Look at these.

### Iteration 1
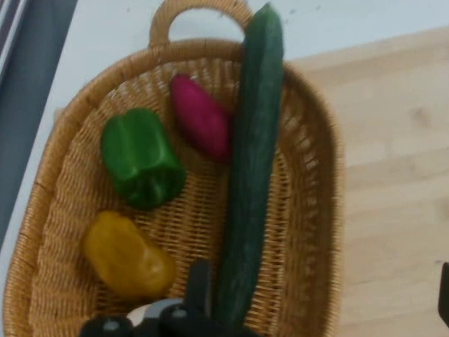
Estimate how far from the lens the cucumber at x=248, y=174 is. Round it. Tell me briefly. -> The camera is 17 in from the cucumber at x=248, y=174.
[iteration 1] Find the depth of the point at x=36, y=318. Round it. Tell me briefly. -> Roughly 17 in.

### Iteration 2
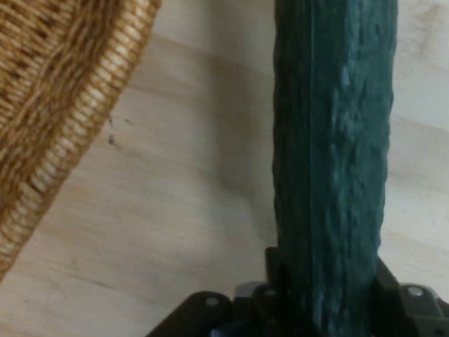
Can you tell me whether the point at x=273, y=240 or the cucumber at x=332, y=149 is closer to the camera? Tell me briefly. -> It's the cucumber at x=332, y=149.
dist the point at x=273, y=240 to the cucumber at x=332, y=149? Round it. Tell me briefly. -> Around 4 in, point to point.
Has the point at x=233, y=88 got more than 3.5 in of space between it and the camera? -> Yep.
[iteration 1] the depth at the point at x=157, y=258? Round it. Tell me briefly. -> The depth is 17 in.
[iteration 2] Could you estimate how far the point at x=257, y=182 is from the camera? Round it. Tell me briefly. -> The point at x=257, y=182 sits about 9 in away.
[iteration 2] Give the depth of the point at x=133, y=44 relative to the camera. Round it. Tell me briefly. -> Maybe 6 in.
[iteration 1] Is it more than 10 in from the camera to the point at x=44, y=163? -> Yep.
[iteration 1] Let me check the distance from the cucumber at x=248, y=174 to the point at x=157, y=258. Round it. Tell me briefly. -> It comes to 4 in.
